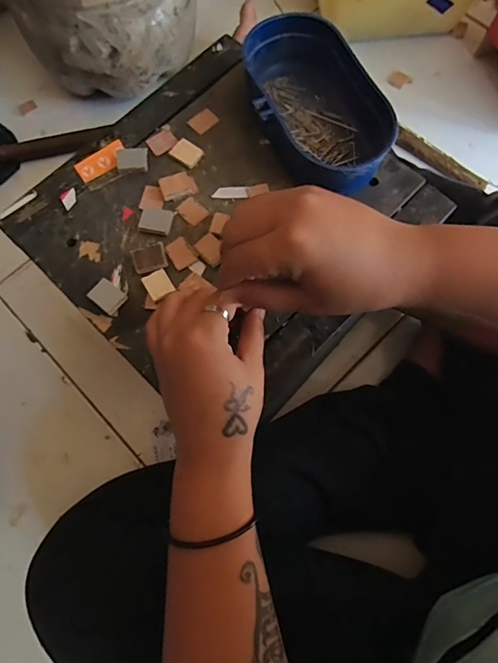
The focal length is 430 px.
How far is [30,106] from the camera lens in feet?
2.129

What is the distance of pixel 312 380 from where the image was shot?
532mm

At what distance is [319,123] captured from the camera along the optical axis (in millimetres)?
381

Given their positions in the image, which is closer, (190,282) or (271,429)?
(190,282)

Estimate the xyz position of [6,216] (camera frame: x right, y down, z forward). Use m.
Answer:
(-0.205, -0.097, 0.365)

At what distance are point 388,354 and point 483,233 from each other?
28.2cm

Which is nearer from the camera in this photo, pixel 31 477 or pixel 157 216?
pixel 157 216

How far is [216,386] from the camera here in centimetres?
26.0

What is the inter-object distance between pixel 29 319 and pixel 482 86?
0.724 m

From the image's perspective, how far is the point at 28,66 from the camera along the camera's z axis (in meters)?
0.680

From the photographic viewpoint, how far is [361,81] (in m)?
0.344

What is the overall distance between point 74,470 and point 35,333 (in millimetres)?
182

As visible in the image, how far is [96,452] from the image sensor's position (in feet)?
1.654

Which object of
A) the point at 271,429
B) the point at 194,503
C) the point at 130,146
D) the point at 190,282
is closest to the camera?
the point at 194,503

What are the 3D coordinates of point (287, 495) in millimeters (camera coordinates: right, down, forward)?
(38, 162, 426)

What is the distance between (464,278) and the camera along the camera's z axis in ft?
0.754

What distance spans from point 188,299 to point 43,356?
0.332 metres

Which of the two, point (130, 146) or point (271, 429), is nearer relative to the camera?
point (130, 146)

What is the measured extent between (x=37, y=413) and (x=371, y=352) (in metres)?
0.411

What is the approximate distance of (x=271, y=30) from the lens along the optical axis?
0.364m

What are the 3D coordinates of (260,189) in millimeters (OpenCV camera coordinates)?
(10, -120, 366)

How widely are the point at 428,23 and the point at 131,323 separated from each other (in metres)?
0.643

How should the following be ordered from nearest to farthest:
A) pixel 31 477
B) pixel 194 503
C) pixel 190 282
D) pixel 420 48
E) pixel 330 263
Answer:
1. pixel 330 263
2. pixel 194 503
3. pixel 190 282
4. pixel 31 477
5. pixel 420 48
